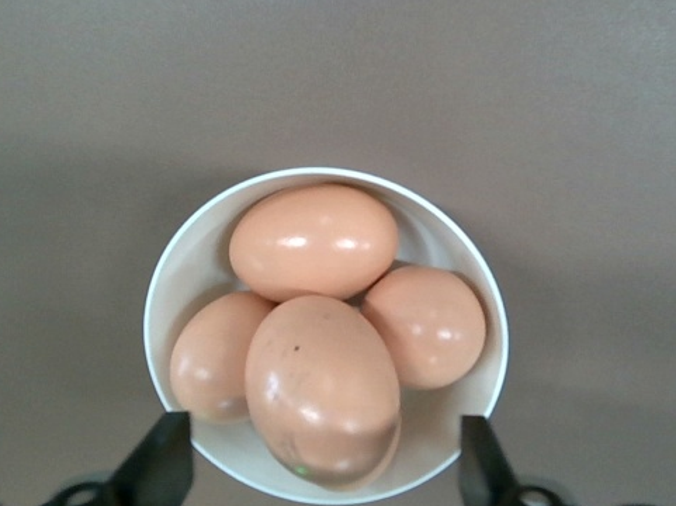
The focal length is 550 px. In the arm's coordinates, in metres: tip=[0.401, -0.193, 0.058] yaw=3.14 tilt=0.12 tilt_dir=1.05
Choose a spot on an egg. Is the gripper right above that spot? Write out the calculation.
Egg: pixel (322, 387)
Going straight down, the gripper lands at: (330, 433)
Error right in the image ≈ 0.001 m
Error up in the image ≈ 0.024 m
Image right, in the arm's axes = (cos(yaw), sin(yaw)) = (cos(3.14), sin(3.14)) = (-1.000, 0.002)
Image up, in the arm's axes = (-sin(yaw), cos(yaw)) = (-0.002, -1.000)
Move = error right × image right + error up × image up = 0.001 × (-1.000, 0.002) + 0.024 × (-0.002, -1.000) = (-0.001, -0.024) m
Target = tip + move = (0.401, -0.193) + (-0.001, -0.024) = (0.400, -0.217) m
Distance to move = √((-0.001)² + (-0.024)²) = 0.024 m
Lined up (within 0.02 m)? 0.024 ≥ 0.02, so no
